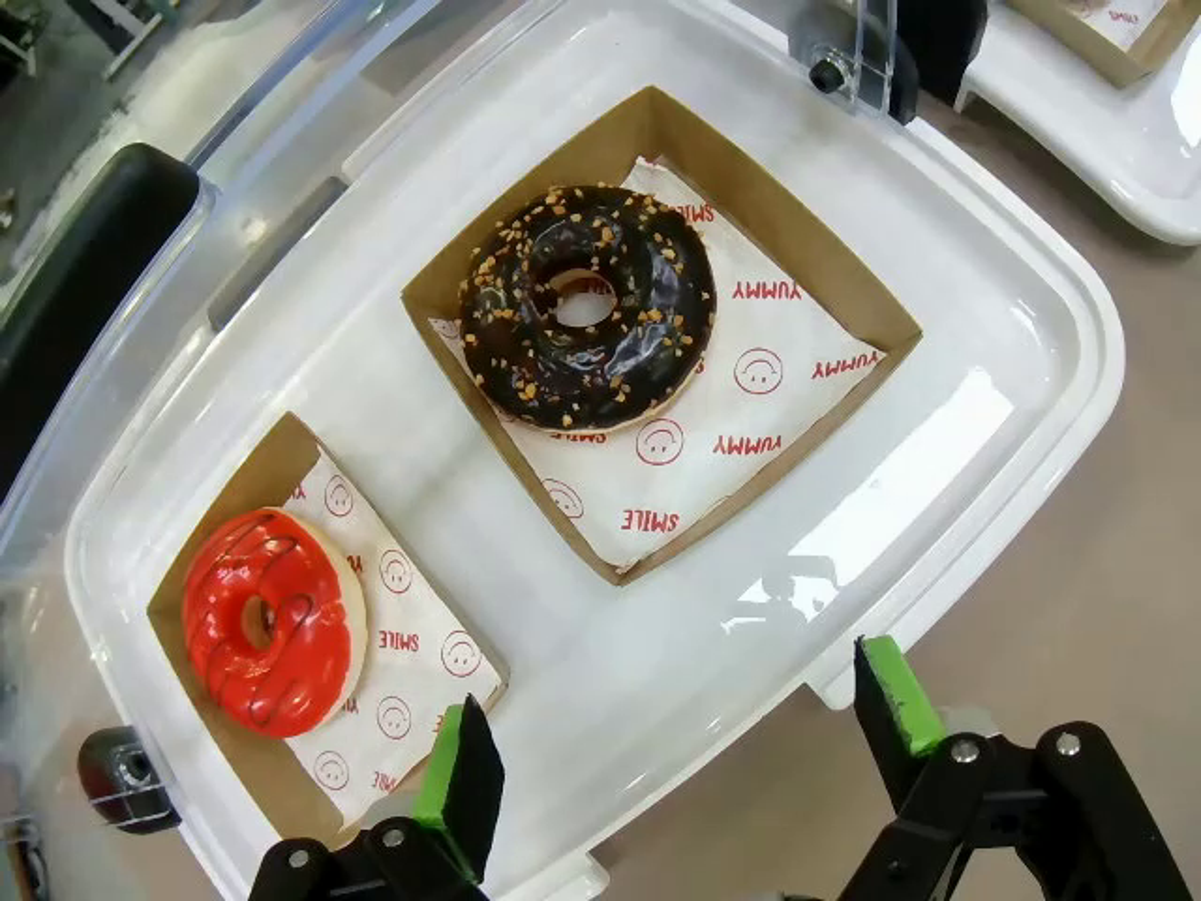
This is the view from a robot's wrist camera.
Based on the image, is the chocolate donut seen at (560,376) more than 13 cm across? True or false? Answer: false
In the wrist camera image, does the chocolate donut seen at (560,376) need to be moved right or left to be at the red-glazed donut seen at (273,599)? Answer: left
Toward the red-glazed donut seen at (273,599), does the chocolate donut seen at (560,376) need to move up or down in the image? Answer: down
